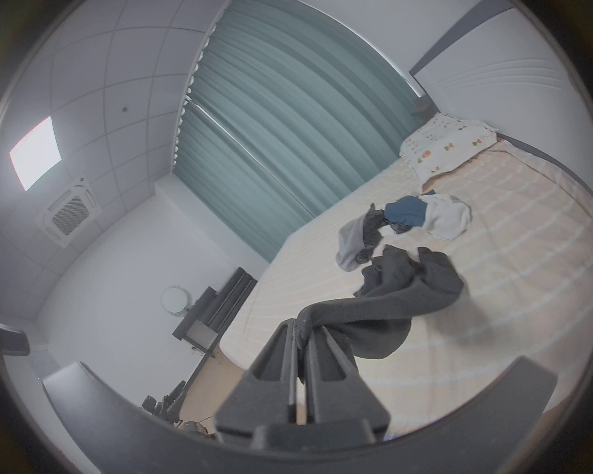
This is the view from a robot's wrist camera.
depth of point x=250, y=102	1.40 m
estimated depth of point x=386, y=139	1.21 m
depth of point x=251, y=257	3.14 m
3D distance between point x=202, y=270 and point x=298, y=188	2.31 m
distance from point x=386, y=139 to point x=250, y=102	1.46 m
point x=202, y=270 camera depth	2.72 m
